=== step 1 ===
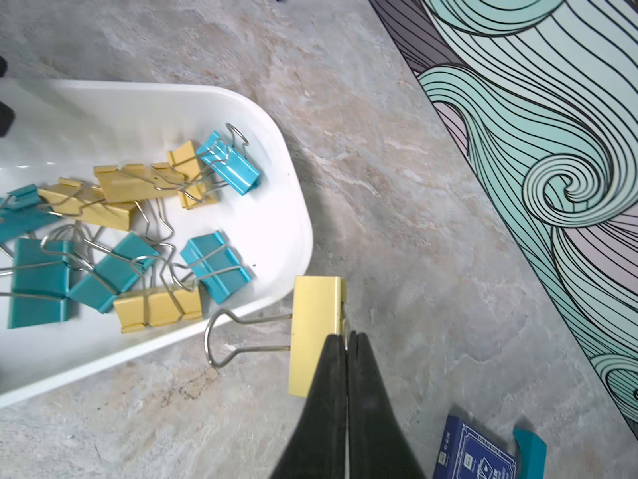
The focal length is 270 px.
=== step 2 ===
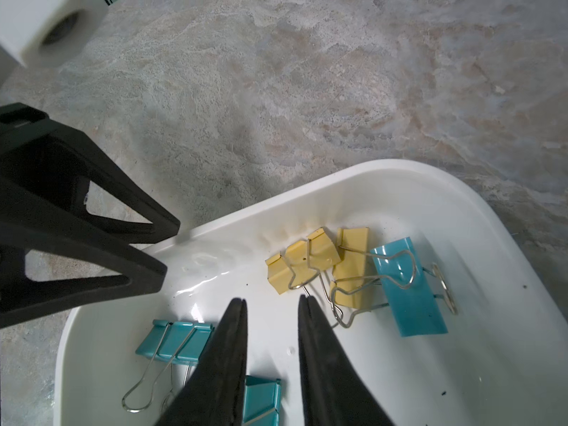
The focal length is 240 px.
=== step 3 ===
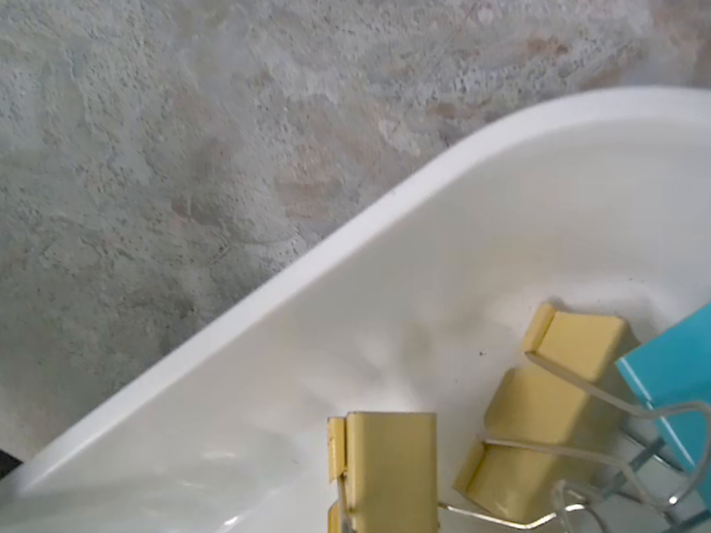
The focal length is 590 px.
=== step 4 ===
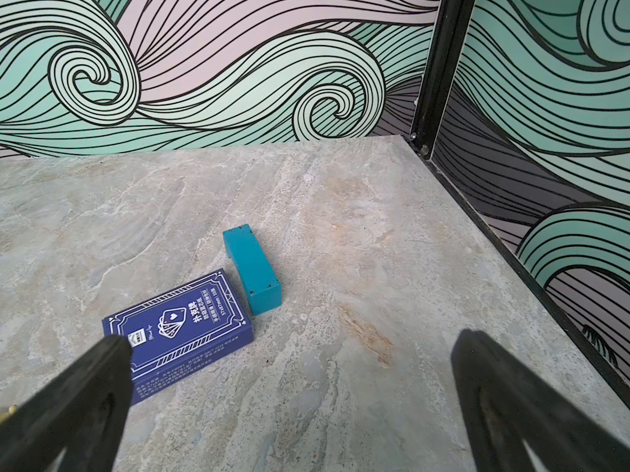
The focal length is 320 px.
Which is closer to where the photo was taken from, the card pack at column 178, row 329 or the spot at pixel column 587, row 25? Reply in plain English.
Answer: It's the card pack at column 178, row 329.
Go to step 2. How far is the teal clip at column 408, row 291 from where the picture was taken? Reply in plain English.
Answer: Estimated at 15.1cm.
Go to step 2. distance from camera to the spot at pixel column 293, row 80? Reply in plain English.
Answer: Roughly 25.0cm from the viewpoint.
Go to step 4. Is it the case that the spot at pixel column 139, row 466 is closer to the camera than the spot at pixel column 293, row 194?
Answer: Yes.
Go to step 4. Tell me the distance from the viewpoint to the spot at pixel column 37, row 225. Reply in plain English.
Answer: Roughly 33.7cm from the viewpoint.
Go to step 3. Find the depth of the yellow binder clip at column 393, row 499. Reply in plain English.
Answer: Roughly 10.3cm from the viewpoint.
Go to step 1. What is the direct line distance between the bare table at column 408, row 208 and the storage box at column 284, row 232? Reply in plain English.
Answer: Approximately 19.9cm.
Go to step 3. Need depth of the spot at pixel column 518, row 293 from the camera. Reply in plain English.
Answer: Depth: 14.2cm.
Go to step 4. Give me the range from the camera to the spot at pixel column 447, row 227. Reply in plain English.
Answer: The camera is 37.4cm from the spot at pixel column 447, row 227.
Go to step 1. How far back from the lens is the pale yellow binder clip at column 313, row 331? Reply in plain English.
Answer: It's 10.9cm away.
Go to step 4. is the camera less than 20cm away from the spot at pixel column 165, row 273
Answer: No.
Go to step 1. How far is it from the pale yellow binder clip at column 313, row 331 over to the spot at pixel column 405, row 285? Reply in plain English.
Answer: That's roughly 23.4cm.
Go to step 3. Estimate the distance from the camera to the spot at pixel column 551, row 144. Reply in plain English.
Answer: About 9.8cm from the camera.
